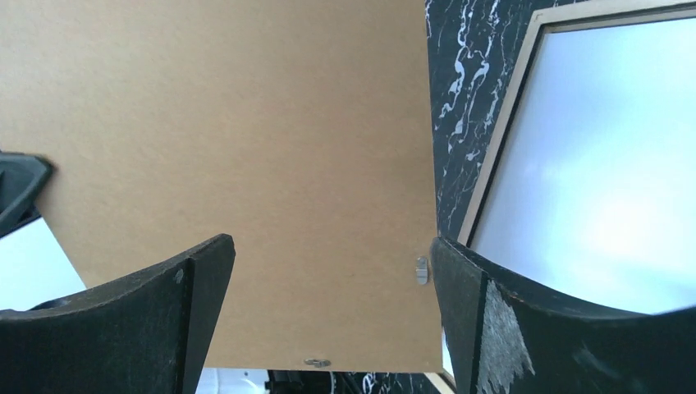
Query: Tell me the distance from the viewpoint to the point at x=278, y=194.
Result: 23.4 cm.
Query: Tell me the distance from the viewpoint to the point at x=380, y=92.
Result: 19.2 cm.
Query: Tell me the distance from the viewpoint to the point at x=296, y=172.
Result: 22.4 cm.
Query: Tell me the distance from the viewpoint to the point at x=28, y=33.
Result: 20.7 cm.
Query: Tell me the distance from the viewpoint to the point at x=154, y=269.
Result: 10.2 cm.
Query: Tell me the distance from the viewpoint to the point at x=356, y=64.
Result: 18.7 cm.
